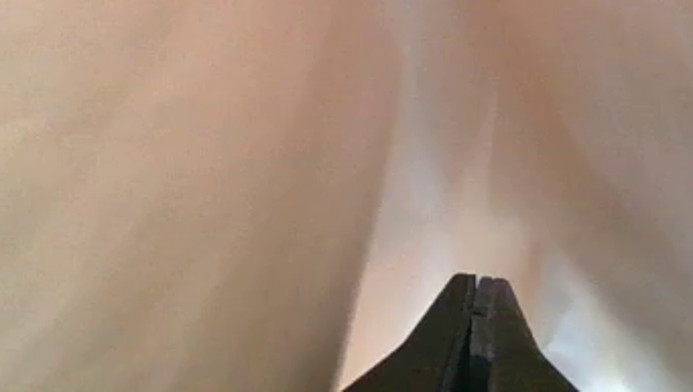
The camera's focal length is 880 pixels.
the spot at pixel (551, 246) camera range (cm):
14.5
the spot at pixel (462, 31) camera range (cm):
14.0
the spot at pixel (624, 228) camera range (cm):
13.3
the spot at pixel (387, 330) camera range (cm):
16.8
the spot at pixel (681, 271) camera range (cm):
12.8
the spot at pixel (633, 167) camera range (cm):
12.7
